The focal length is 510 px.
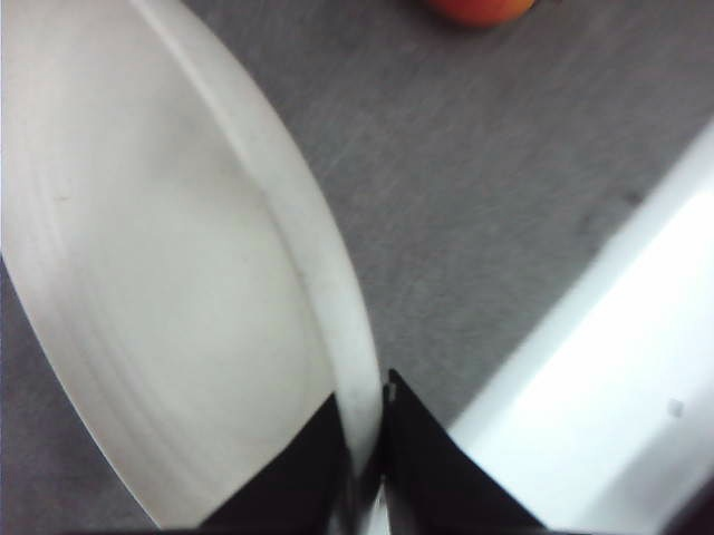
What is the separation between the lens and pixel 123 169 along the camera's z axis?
0.147 m

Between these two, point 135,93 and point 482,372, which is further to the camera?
point 482,372

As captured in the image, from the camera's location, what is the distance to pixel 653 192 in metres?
0.285

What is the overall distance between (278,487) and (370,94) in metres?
0.254

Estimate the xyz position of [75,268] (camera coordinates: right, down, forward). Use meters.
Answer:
(-0.118, 0.001, 0.203)

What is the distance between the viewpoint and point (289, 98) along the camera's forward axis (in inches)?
11.68

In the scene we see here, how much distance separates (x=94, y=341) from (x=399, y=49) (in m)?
0.220

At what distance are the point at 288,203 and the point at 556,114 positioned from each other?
0.831 feet

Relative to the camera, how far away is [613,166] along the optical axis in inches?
11.29

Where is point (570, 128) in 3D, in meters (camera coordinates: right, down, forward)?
(0.113, -0.078, 0.288)

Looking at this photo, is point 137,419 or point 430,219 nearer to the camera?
point 137,419

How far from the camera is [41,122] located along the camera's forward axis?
16.3 cm

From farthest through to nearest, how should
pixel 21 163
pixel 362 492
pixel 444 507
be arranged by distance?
1. pixel 21 163
2. pixel 362 492
3. pixel 444 507

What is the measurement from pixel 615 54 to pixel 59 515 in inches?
17.10

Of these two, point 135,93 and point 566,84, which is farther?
point 566,84

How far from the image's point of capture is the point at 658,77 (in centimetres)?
28.4

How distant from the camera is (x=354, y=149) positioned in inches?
11.61

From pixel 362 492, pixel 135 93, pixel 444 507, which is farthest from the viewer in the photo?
pixel 135 93

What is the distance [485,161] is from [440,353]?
11.5cm

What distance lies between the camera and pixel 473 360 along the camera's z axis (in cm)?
29.4

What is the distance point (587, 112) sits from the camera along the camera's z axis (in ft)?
0.943

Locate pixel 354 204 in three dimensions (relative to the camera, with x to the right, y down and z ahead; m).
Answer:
(-0.010, -0.036, 0.295)

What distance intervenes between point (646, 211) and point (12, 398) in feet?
1.305
